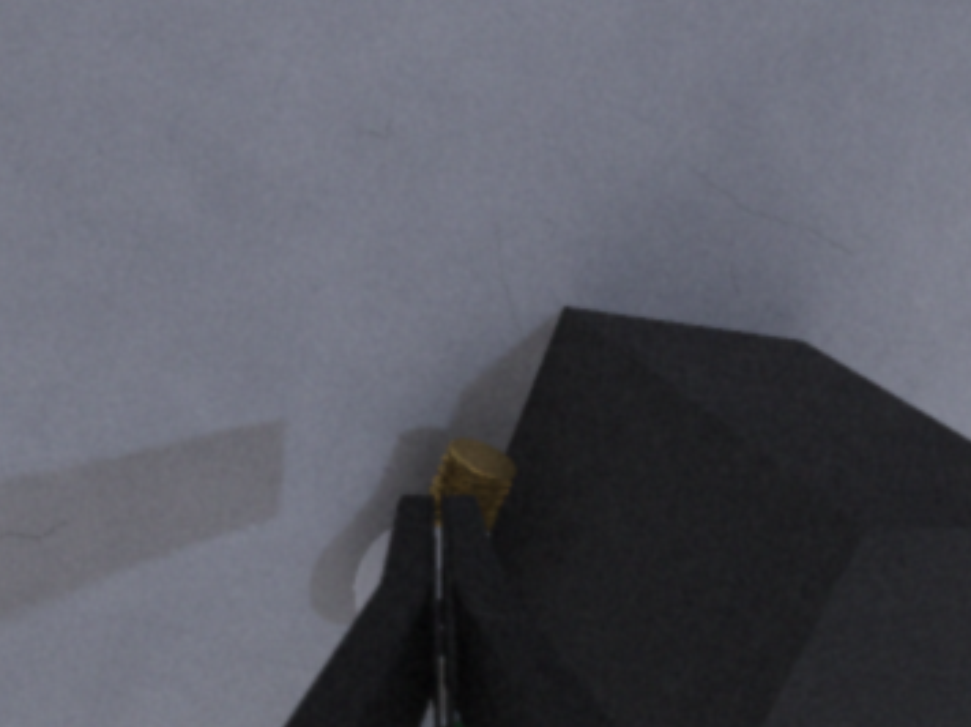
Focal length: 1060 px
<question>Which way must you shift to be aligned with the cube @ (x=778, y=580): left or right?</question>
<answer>Pretty sure it's right.</answer>
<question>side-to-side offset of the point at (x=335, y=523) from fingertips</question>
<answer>Maybe 0.016 m left.</answer>
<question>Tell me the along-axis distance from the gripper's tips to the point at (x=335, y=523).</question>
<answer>About 0.034 m.</answer>
